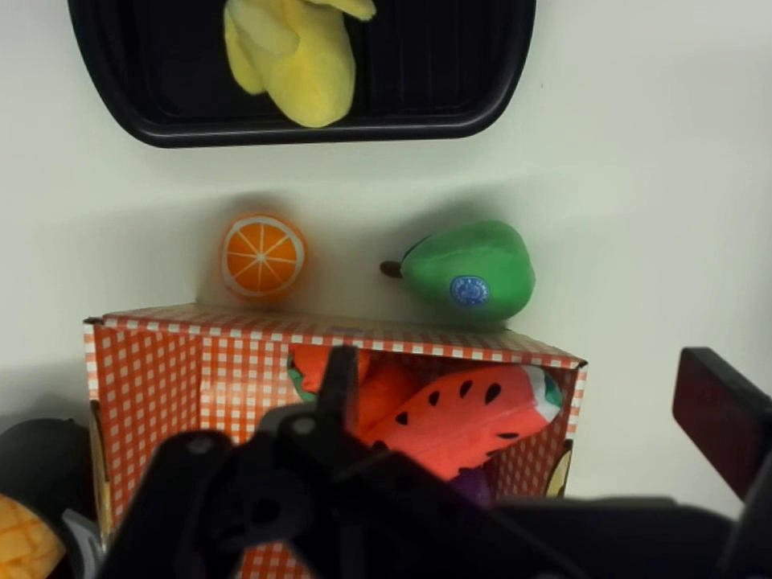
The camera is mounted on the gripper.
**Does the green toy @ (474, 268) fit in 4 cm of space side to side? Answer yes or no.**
No

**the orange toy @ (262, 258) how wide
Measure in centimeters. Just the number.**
5.1

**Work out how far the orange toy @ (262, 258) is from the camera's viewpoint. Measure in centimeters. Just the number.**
35.5

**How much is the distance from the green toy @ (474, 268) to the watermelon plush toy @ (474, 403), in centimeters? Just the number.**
7.8

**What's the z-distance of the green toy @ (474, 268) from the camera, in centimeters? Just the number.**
34.1

